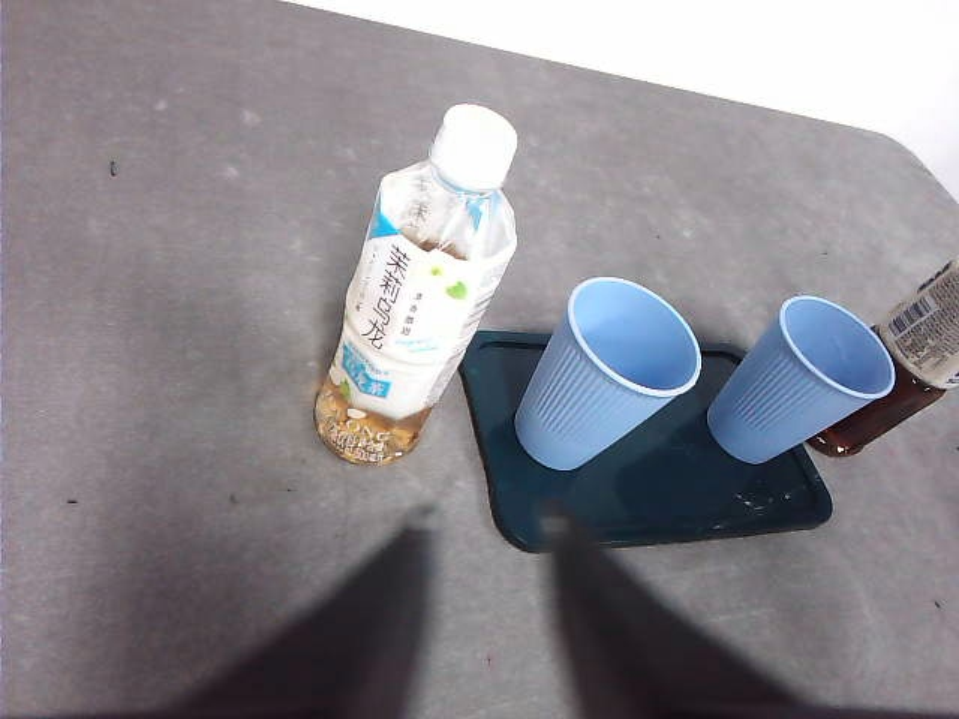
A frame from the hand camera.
**Pushed sideways the long way to the frame's border, which border does the tray at (664, 486) hit, left or right?**
left

**If you cut the photo in half but wanted to keep the part of the tray at (664, 486), which half would you throw away, left or right?**
left

